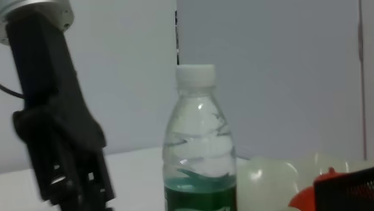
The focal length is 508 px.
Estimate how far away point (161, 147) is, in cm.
95.8
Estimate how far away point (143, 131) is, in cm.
95.2
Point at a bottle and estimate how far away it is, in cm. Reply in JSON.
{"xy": [200, 186], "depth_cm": 38.8}
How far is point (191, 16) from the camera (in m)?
0.94
